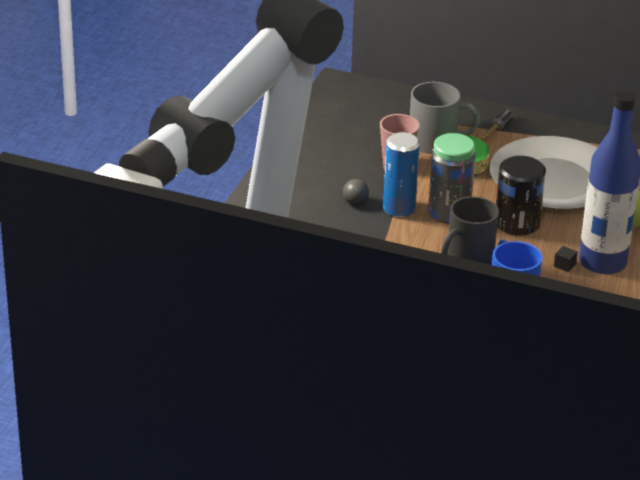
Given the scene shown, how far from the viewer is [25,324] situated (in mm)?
2475

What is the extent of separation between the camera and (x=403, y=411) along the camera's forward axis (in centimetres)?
232.9

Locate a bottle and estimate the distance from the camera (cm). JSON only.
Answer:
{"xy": [611, 194], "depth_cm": 293.3}

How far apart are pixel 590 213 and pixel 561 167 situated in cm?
29.3

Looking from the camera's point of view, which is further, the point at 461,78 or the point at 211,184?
the point at 211,184

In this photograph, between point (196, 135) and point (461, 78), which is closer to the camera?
point (196, 135)

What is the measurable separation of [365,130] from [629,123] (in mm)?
595

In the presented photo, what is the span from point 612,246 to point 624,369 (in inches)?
32.63

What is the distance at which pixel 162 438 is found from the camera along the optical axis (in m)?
2.501

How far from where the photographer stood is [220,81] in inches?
102.91

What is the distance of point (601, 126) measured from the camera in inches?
132.82

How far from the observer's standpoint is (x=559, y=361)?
86.78 inches

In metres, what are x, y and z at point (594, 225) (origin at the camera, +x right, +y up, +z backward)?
(0.422, 0.022, -2.977)

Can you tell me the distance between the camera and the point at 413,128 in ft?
10.569

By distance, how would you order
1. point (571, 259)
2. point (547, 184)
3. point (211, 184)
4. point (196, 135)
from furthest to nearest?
point (211, 184) > point (547, 184) > point (571, 259) > point (196, 135)

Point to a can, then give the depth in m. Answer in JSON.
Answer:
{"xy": [520, 195], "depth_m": 3.049}

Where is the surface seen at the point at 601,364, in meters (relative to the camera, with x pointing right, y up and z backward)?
(0.317, -0.140, -2.186)

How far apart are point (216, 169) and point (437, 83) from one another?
2.473ft

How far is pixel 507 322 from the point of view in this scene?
2.200 meters
